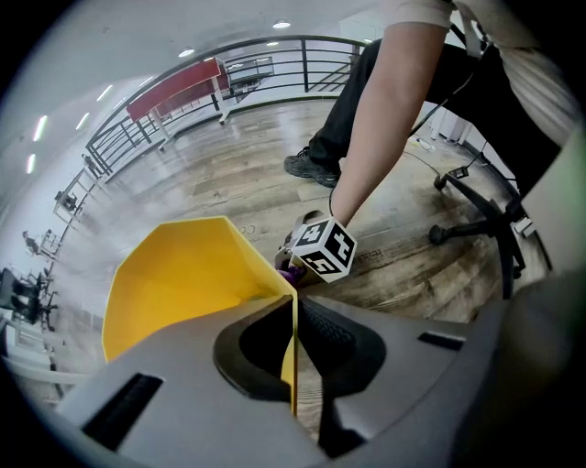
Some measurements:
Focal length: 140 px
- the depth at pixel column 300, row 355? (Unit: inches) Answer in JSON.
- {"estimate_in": 11}
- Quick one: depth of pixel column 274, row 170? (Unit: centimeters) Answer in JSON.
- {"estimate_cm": 63}
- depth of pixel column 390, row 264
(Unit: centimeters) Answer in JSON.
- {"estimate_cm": 36}
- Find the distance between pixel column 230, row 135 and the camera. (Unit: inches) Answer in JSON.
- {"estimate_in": 39}
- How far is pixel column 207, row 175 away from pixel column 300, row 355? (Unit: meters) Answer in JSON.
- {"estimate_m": 0.91}
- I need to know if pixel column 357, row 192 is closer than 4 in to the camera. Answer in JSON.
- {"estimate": false}
